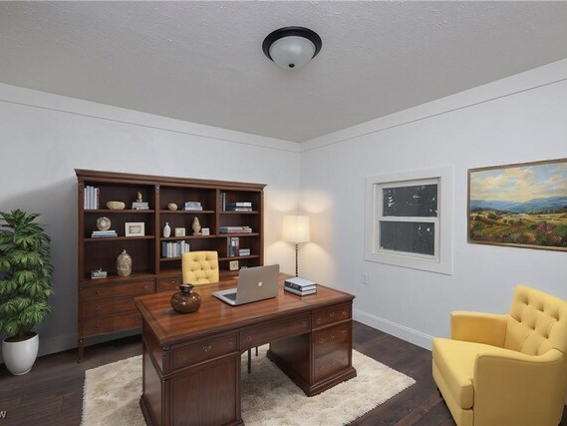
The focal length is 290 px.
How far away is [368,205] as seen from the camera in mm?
3745

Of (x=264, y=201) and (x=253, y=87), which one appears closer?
(x=253, y=87)

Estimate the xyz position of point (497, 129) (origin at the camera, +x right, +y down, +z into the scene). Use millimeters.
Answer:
(1913, -751, 2660)

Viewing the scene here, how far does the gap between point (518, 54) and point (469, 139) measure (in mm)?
775

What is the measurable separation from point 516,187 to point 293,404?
2.55 meters

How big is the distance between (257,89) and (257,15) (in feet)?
3.39

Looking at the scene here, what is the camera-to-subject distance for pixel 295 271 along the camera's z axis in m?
4.81

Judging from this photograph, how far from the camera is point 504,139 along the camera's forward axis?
2618mm

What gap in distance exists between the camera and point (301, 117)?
3.56 m

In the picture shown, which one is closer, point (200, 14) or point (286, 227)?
point (200, 14)

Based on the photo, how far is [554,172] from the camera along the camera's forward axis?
2.35 m

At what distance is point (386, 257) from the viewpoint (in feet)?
11.6

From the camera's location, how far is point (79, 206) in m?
2.67

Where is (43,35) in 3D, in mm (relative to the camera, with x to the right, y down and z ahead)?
(-1652, -1218, 1884)

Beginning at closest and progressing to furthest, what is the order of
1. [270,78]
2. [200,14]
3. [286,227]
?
[200,14], [270,78], [286,227]

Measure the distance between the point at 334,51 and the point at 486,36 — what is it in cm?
101

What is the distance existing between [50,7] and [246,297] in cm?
220

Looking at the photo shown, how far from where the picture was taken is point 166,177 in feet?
10.3

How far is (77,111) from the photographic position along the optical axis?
2.94 meters

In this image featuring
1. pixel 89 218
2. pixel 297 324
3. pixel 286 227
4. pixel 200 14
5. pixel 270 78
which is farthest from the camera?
pixel 286 227

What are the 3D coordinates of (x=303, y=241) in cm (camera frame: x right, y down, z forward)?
(29, 44, 439)

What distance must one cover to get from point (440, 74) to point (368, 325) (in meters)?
2.91
